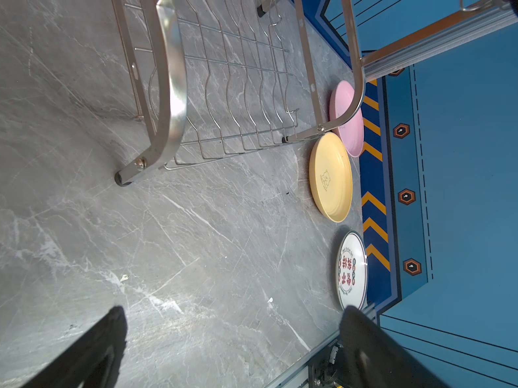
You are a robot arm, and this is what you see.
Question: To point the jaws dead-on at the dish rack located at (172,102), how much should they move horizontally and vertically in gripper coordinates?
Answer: 3.3 cm left, 7.5 cm up.

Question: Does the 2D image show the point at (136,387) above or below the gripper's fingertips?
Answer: Below.

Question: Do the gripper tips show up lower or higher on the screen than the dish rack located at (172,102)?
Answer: Lower.

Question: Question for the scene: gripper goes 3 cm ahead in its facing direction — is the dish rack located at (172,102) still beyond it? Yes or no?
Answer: Yes.

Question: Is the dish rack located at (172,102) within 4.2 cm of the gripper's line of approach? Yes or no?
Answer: No.

